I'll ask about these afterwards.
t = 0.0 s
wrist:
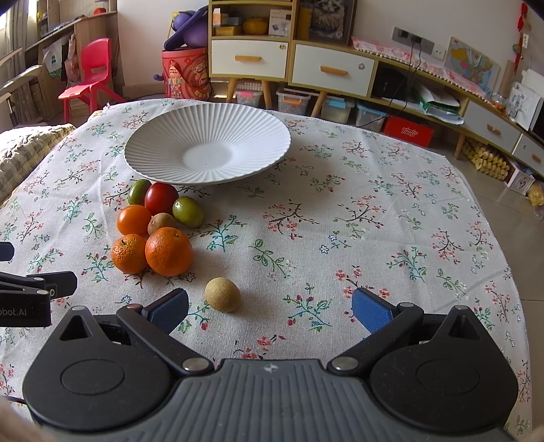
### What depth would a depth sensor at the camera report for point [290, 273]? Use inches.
8.4

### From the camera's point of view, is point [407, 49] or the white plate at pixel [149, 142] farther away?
point [407, 49]

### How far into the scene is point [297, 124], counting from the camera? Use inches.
16.2

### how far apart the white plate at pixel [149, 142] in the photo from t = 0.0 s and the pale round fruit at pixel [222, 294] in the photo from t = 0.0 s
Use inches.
9.2

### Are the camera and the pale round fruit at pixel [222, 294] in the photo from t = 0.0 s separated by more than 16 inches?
No.

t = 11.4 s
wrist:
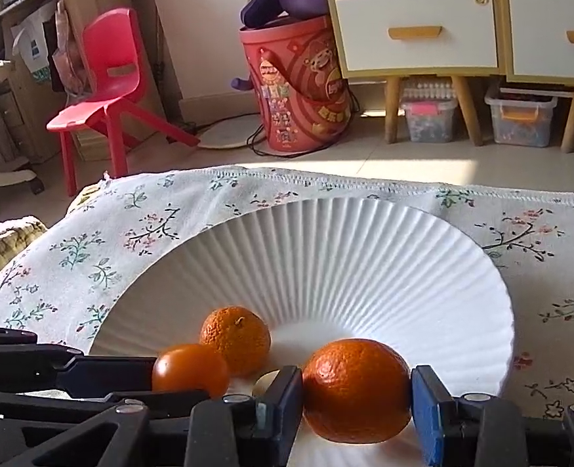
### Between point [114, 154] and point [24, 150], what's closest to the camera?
point [114, 154]

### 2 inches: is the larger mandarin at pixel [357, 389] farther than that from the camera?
Yes.

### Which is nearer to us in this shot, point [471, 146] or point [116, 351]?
point [116, 351]

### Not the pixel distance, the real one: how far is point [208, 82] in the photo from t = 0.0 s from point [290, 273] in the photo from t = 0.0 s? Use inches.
50.4

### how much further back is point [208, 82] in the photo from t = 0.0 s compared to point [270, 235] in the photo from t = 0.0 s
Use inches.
35.5

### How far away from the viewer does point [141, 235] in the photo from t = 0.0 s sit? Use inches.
8.6

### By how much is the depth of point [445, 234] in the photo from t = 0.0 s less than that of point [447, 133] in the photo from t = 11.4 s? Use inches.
33.4

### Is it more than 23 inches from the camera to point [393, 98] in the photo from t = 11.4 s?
Yes.

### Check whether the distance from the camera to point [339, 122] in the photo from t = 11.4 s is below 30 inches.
No.

